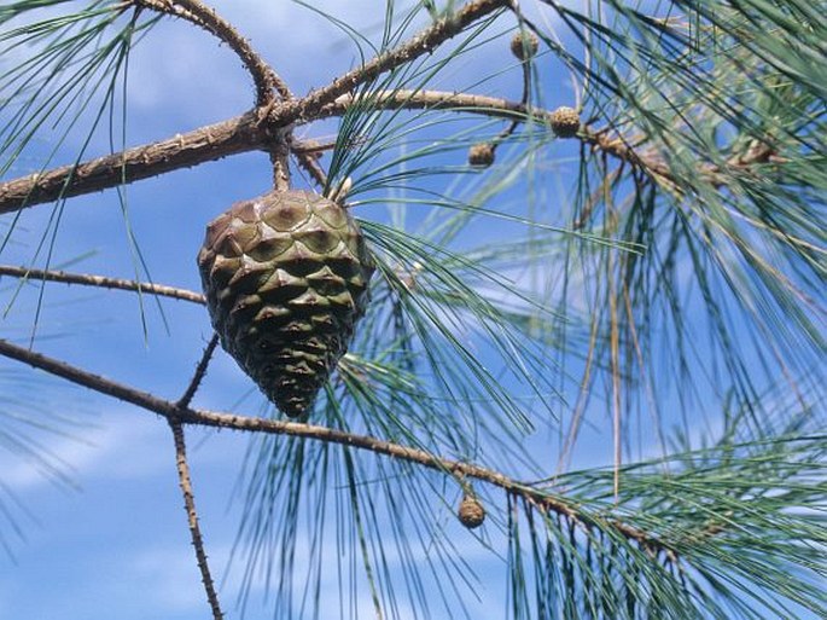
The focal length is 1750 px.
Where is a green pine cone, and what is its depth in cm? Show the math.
Pixel: (285, 289)
Edge pixels: (280, 192), (292, 415)
Size in the image = sqrt((292 - 280)^2 + (415 - 192)^2) = 223 px
Real size: about 12.8 cm
Depth = focal length * real size / size in the image = 1750 * 12.8 / 223 = 100.4 cm
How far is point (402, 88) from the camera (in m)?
1.064
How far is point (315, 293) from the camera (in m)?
1.003
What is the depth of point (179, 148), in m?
1.113
